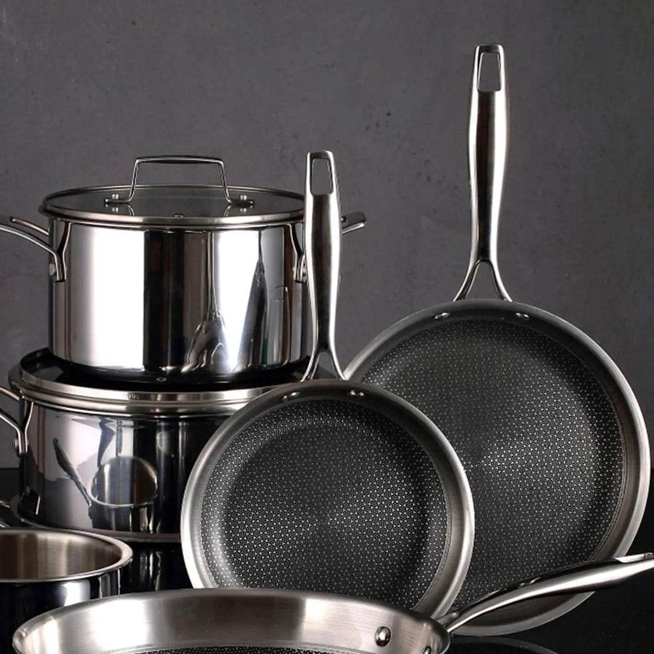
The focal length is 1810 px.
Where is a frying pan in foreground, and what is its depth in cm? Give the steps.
Position in the image: (519, 407)
Edges: (478, 50), (569, 608)
Apparent span = √((569 − 478)² + (608 − 50)²) = 565 px
Physical span ≈ 49.1 cm
Distance from the camera = focal length × physical span ÷ apparent span = 1810 × 49.1 ÷ 565 = 157.3 cm
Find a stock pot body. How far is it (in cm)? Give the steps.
Position in the image: (178, 299)
Edges: (51, 295), (308, 305)
Apparent span = √((308 − 51)² + (305 − 295)²) = 257 px
Physical span ≈ 22.5 cm
Distance from the camera = focal length × physical span ÷ apparent span = 1810 × 22.5 ÷ 257 = 158.5 cm
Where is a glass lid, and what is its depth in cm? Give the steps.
Position in the image: (176, 202)
Edges: (44, 200), (303, 202)
Apparent span = √((303 − 44)² + (202 − 200)²) = 259 px
Physical span ≈ 23.4 cm
Distance from the camera = focal length × physical span ÷ apparent span = 1810 × 23.4 ÷ 259 = 163.5 cm
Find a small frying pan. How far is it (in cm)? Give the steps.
Position in the image: (331, 475)
Edges: (308, 158), (347, 593)
Apparent span = √((347 − 308)² + (593 − 158)²) = 437 px
Physical span ≈ 36.5 cm
Distance from the camera = focal length × physical span ÷ apparent span = 1810 × 36.5 ÷ 437 = 151.2 cm
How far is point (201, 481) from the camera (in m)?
1.493
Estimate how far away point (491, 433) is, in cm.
157.4
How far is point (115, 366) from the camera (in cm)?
158.9
